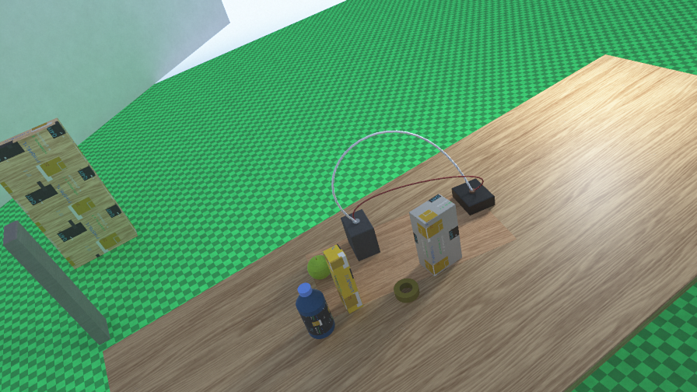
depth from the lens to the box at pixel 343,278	108.1 cm.
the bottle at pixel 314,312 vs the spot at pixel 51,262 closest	The bottle at pixel 314,312.
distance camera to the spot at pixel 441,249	114.4 cm.
